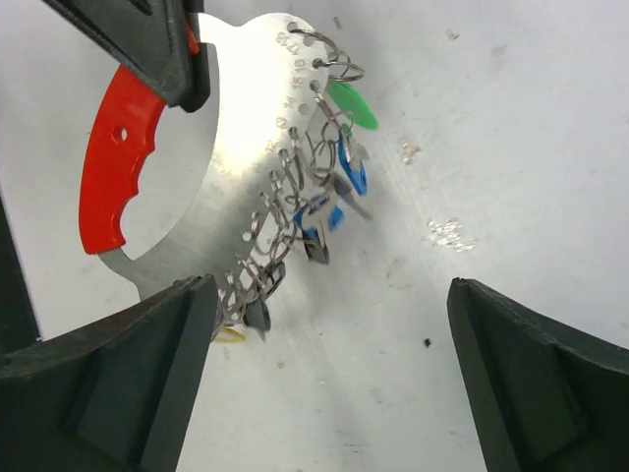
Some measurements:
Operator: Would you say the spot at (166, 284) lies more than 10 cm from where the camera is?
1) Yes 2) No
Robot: 1)
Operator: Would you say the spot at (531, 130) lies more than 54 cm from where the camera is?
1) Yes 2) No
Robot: 2)
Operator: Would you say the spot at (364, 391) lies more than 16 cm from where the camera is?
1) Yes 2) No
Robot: 1)
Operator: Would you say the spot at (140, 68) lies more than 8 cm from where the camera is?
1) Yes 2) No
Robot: 1)
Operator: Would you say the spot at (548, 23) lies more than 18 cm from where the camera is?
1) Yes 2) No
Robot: 1)
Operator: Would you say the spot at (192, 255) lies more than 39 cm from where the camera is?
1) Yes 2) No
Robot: 2)
